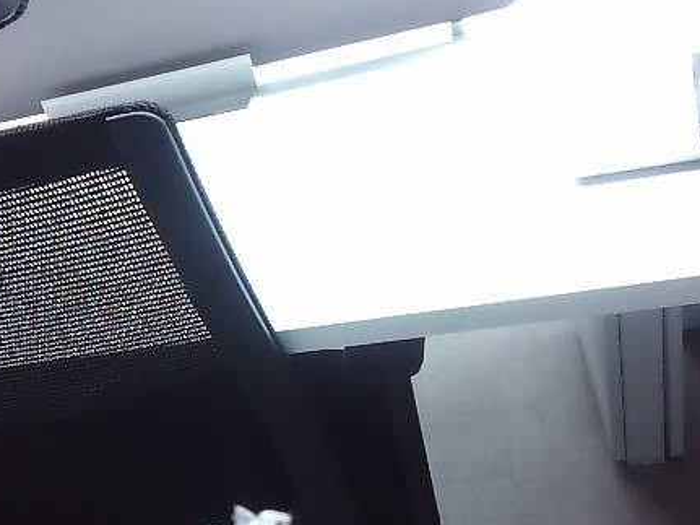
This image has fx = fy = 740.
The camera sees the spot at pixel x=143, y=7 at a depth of 1132 millimeters.
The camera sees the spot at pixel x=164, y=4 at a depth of 1128 millimeters.
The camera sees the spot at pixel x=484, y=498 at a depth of 1305 millimeters.
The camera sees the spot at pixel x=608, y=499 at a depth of 1251 millimeters.
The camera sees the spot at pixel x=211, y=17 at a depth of 1135 millimeters.
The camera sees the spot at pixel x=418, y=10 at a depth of 1118 millimeters.
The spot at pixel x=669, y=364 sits 1175 millimeters from the camera.
